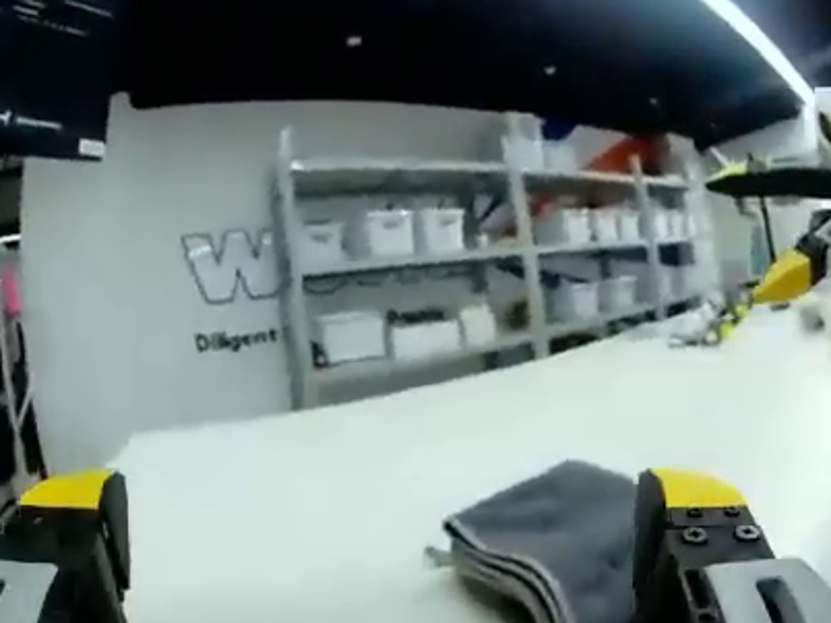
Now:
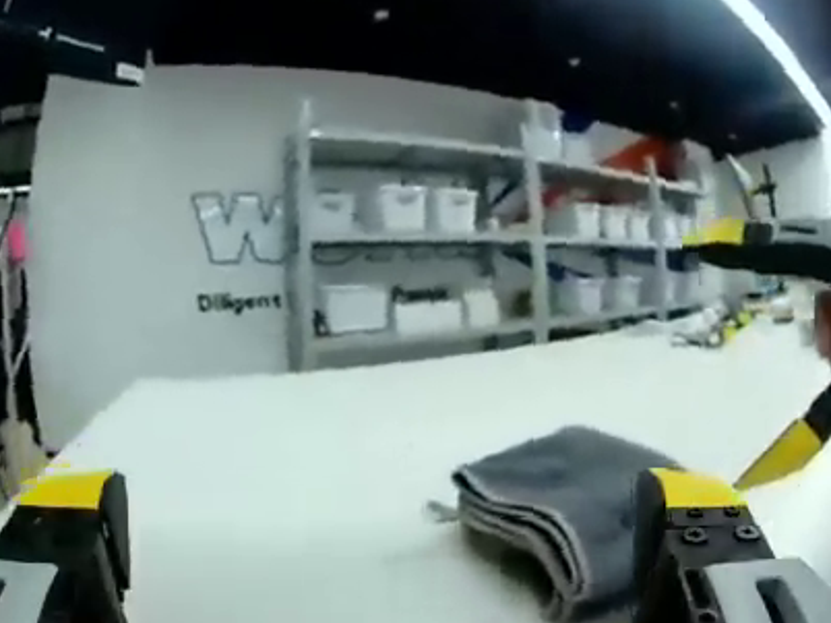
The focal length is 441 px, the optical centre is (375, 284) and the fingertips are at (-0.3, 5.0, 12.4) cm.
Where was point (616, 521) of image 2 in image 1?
[604, 563]
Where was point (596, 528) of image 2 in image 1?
[583, 575]
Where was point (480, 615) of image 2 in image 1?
out of view
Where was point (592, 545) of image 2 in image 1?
[576, 594]
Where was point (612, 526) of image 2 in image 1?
[600, 570]
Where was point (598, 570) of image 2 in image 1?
[582, 618]
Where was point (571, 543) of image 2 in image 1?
[555, 595]
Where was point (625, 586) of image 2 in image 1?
out of view
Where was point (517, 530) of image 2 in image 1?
[505, 580]
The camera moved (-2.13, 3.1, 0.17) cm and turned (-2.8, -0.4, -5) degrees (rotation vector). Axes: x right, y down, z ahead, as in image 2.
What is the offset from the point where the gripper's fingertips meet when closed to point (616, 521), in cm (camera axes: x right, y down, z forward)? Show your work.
Same point in image 1: (604, 563)
Lens distortion: too large to triangulate
Depth by eye ≈ 21.8 cm
Right of the camera ≈ 15.2 cm
Down from the camera ≈ 14.9 cm
Offset = (right, down, depth) − fingertips = (15.2, 14.9, 21.8) − (-0.3, 5.0, 12.4) = (15.5, 9.9, 9.4) cm
Is that point where the fingertips would close? no
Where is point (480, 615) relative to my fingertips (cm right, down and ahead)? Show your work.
Same point in image 1: out of view, so can't triangulate
Depth by eye ≈ 21.2 cm
Right of the camera ≈ 6.5 cm
Down from the camera ≈ 20.7 cm
Offset = (right, down, depth) − fingertips = (6.5, 20.7, 21.2) − (-0.3, 5.0, 12.4) = (6.8, 15.7, 8.8) cm
Is that point where the fingertips would close? no
